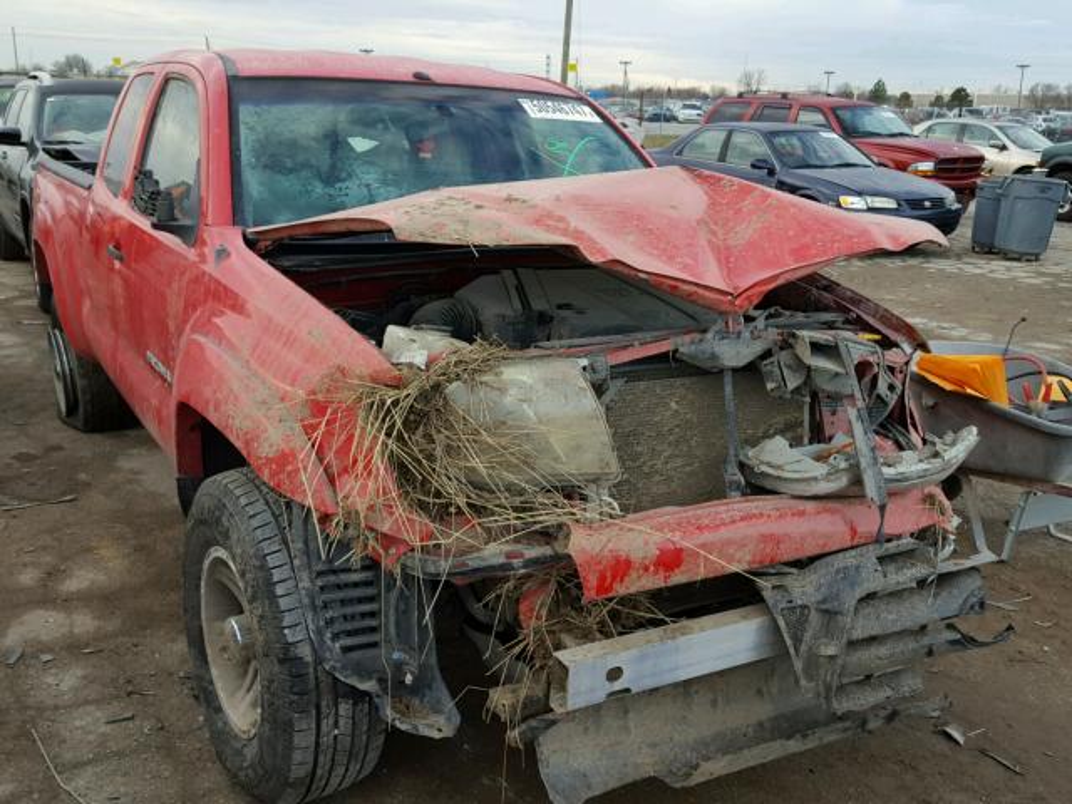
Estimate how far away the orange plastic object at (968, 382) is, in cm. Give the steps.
Edge pixels: (914, 372), (1007, 376)
Actual span ≈ 32.0 cm
Span in the image = √((1007 − 914)² + (376 − 372)²) = 93 px
Focal length ≈ 1000 px
Distance from the camera = focal length × actual span / span in the image = 1000 × 32.0 / 93 = 344.1 cm
